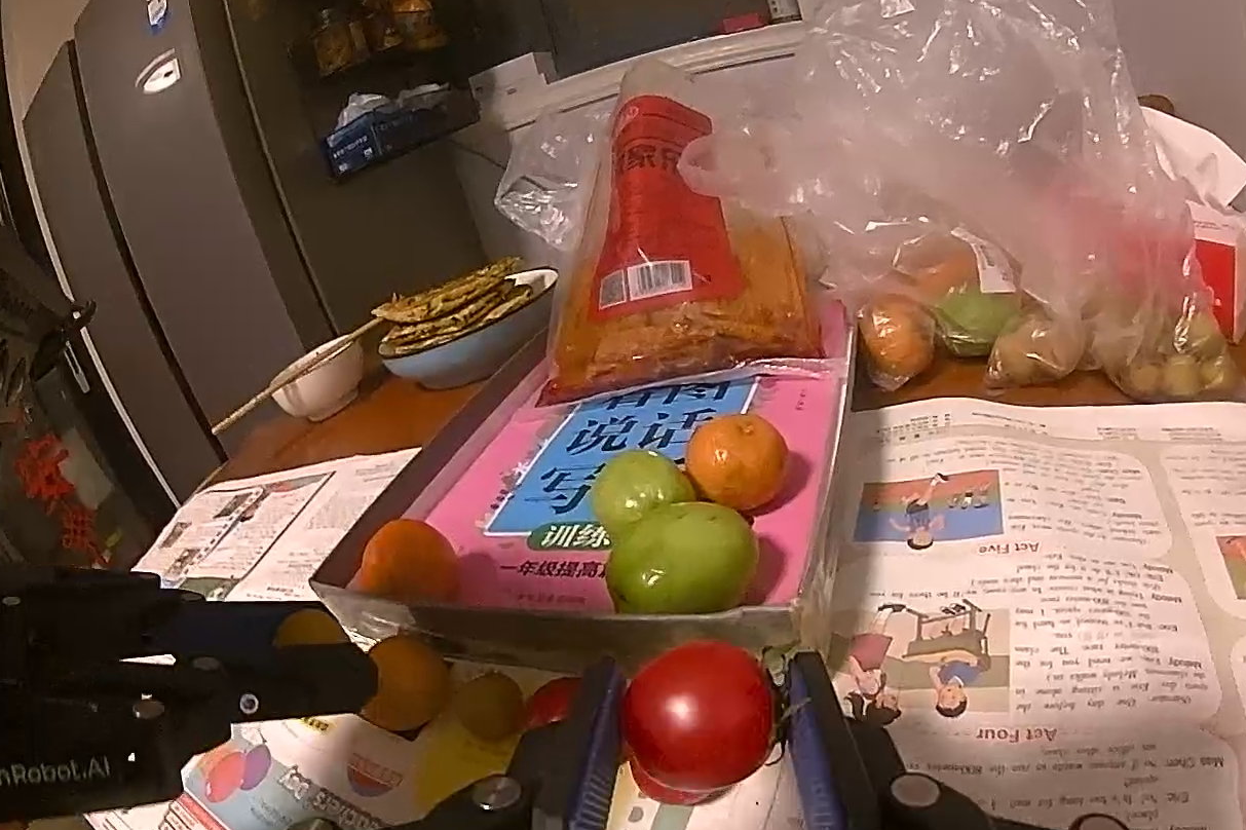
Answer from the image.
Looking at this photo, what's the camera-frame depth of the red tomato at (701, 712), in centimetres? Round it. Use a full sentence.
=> Relative to the camera, the red tomato at (701, 712) sits at a depth of 11 centimetres.
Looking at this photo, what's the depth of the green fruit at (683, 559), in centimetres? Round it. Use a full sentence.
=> Relative to the camera, the green fruit at (683, 559) sits at a depth of 20 centimetres.
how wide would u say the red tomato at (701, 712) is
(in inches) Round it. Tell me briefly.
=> The red tomato at (701, 712) is roughly 1 inch across.
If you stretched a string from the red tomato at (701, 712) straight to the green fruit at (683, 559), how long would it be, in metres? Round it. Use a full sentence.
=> As the crow flies, the red tomato at (701, 712) to the green fruit at (683, 559) is 0.09 metres.
